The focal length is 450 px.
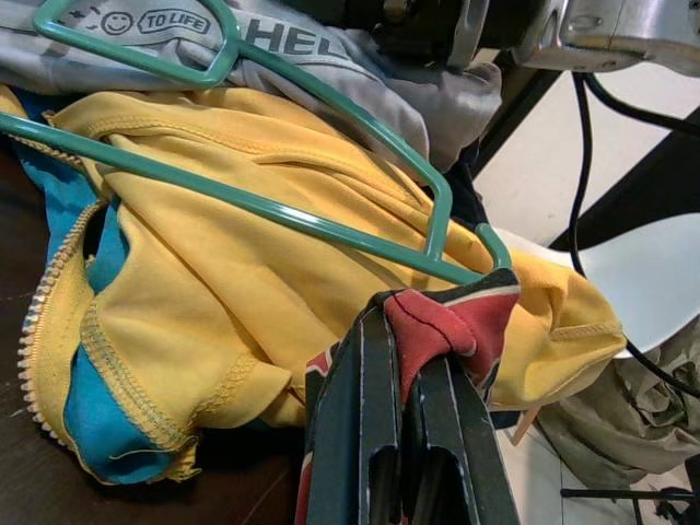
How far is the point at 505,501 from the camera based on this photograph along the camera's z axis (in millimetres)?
62

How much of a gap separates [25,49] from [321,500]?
0.766 feet

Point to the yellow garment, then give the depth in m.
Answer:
[275, 296], 0.133 m

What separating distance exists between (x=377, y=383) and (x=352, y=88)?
18.0 centimetres

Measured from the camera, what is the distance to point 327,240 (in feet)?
0.462

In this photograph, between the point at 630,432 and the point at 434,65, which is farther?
the point at 630,432

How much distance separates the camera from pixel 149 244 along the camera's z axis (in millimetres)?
133

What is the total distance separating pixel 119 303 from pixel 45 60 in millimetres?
140

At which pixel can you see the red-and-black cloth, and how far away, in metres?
(448,329), 0.081 metres

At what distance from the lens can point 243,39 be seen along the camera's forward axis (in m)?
0.209

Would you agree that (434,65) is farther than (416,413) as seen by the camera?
Yes

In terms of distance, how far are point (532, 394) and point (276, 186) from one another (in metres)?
0.137

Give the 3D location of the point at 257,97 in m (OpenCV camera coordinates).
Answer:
(-0.044, -0.076, 0.206)

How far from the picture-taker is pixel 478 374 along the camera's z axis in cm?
8.4

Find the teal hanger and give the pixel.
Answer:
(264, 209)

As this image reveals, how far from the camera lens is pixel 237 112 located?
196 millimetres

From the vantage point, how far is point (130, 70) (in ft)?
0.642

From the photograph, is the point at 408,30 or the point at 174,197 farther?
the point at 408,30

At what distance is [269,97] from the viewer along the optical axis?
0.687ft

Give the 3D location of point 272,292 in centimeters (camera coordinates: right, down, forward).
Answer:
(-2.4, 0.9, 13.4)
